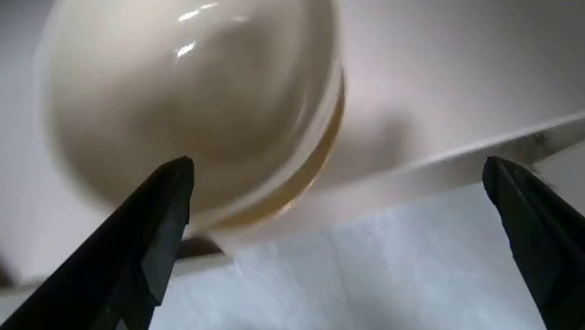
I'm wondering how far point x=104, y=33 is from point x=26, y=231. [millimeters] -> 173 mm
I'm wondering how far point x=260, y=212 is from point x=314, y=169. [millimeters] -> 36 mm
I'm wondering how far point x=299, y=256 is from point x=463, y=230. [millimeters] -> 262 mm
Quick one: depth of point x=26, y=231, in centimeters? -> 28.9 cm
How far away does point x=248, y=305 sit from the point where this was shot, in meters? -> 0.658 m
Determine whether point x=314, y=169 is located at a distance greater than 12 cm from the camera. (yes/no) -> yes
